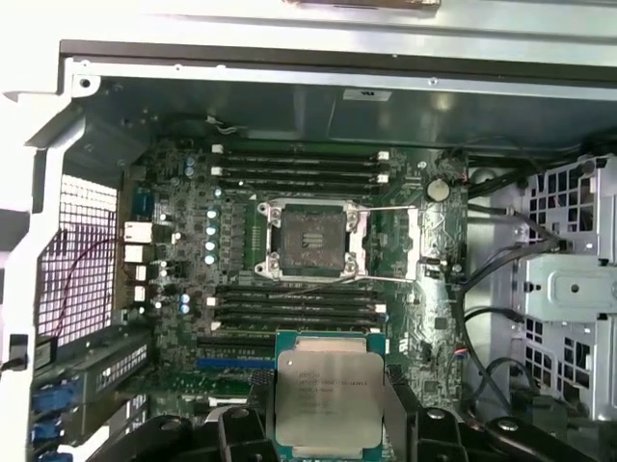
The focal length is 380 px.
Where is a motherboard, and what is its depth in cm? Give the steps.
Position in the image: (275, 236)
Endpoints: (122, 275), (463, 275)
Apparent size = 463 − 122 = 341 px
Actual size ≈ 30.4 cm
Distance from the camera = focal length × actual size / apparent size = 380 × 30.4 / 341 = 33.9 cm
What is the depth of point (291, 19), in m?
0.380
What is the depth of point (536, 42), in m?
0.384
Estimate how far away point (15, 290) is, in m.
0.198
